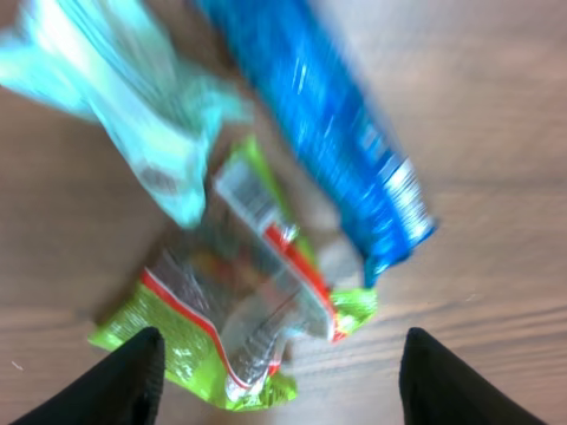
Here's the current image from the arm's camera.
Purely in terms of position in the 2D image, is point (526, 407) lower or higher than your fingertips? lower
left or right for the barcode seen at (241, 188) left
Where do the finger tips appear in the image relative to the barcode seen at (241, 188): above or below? below
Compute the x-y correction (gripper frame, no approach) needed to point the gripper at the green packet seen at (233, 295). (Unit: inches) 0.9 inches to the left, 2.2 inches down
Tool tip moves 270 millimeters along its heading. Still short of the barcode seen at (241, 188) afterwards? no
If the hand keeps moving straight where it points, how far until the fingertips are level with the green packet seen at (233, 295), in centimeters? about 9.1 centimeters
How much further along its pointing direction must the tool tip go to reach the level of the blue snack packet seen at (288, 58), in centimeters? about 11.1 centimeters
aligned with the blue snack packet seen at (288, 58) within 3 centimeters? no
